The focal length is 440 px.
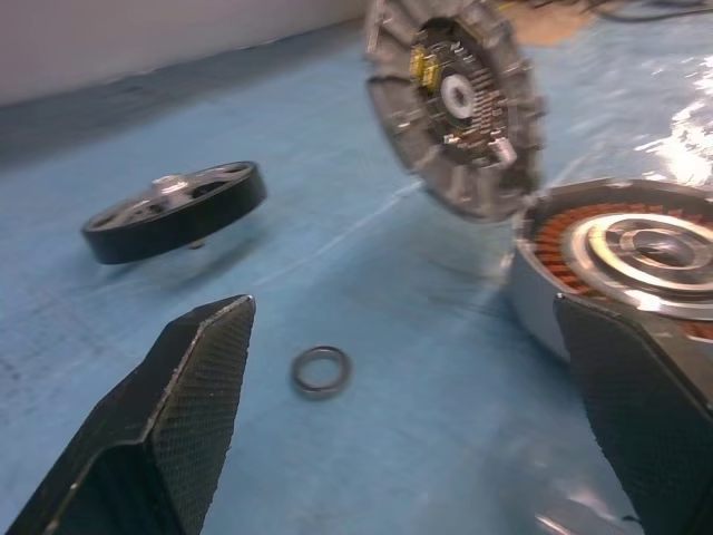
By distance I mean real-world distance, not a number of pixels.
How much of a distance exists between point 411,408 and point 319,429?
0.029 metres

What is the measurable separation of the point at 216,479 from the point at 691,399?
0.076 m

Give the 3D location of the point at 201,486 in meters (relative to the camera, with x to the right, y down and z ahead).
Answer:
(-0.025, 0.034, 0.070)

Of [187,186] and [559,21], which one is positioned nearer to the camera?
[187,186]

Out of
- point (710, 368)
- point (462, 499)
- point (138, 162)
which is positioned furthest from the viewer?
point (138, 162)

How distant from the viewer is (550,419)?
0.419 ft

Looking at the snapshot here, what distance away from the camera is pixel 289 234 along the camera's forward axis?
0.217 meters

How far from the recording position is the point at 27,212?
0.249 m

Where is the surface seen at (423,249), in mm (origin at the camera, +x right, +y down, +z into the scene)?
(31, -11, 200)

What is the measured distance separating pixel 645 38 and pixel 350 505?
1.976 ft

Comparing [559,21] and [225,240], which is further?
[559,21]

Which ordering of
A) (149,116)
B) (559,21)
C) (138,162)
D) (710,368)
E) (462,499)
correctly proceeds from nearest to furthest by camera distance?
(710,368), (462,499), (138,162), (149,116), (559,21)

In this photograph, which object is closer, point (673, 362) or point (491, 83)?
point (673, 362)

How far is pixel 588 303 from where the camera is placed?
3.49 inches

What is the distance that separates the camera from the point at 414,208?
22.8 centimetres

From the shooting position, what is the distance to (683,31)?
507mm

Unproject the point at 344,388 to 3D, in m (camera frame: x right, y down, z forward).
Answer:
(-0.003, 0.037, 0.141)

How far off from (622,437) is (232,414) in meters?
0.072

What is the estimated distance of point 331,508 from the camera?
112 mm

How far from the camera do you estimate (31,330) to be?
0.565ft

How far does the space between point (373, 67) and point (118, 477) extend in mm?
116

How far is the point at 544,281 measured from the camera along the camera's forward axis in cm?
13.0
